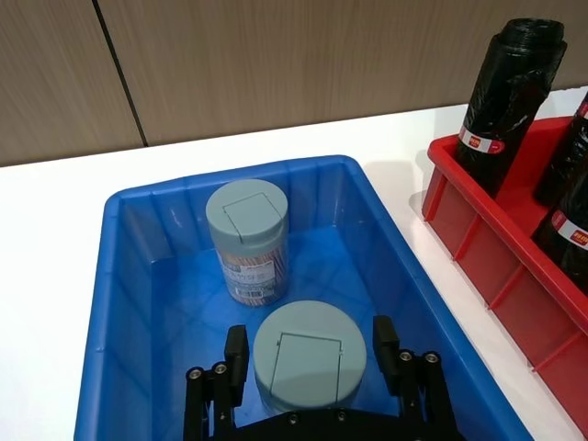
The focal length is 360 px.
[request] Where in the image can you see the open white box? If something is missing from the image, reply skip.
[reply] skip
[request] Give the pixel coordinates of the blue box. If something is missing from the image, reply skip.
[reply] [124, 293]
[request] What's the distance to the point at [422, 323] from the camera position (centimetres)? A rough figure will do. Don't use digits.
[reply] Nineteen centimetres.
